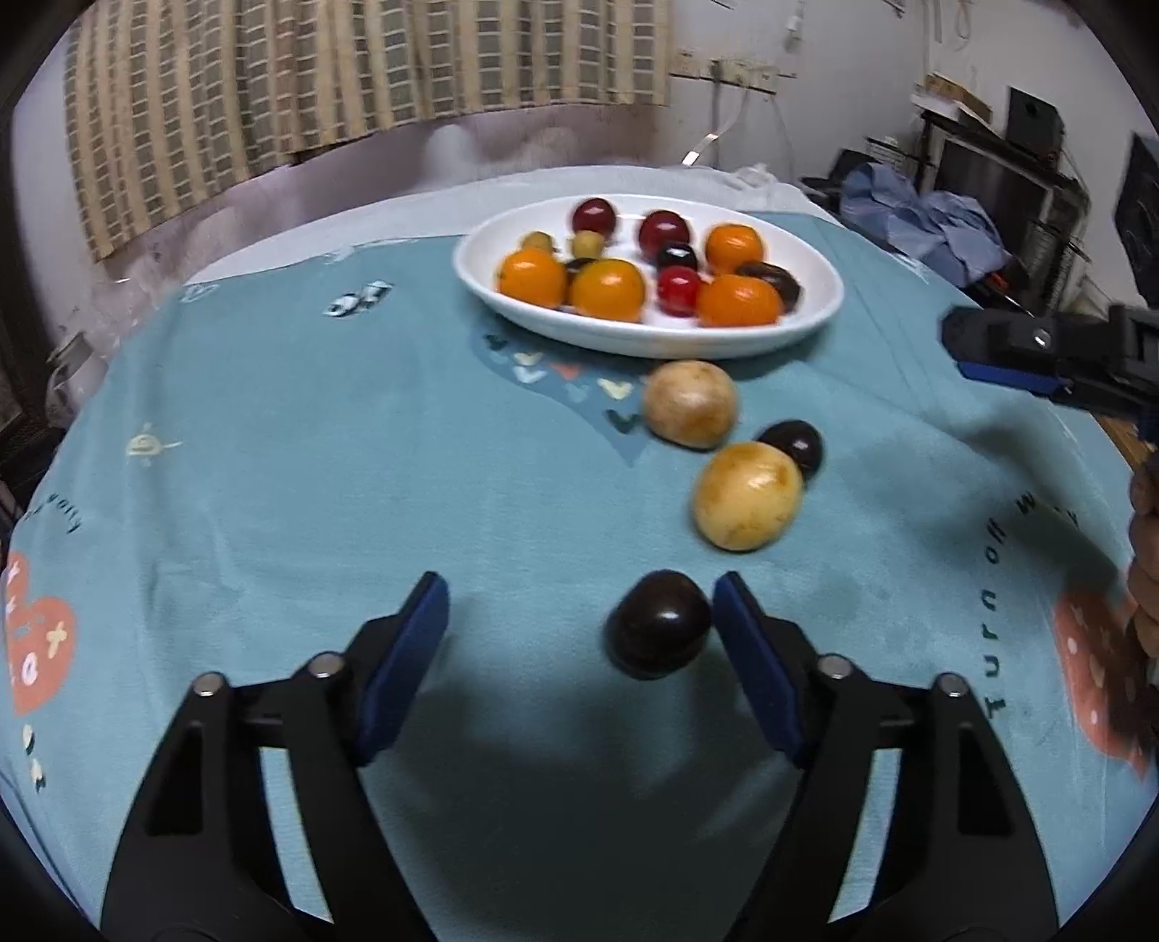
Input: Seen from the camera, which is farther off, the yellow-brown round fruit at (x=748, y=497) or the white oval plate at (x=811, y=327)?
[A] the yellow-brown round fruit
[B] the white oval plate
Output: [B] the white oval plate
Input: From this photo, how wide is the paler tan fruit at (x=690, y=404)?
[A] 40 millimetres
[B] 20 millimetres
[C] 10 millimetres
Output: [A] 40 millimetres
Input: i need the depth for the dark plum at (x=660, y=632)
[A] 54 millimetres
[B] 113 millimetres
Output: [B] 113 millimetres
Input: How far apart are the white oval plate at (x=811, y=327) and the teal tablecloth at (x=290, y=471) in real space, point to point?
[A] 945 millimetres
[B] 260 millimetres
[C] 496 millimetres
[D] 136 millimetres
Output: [B] 260 millimetres
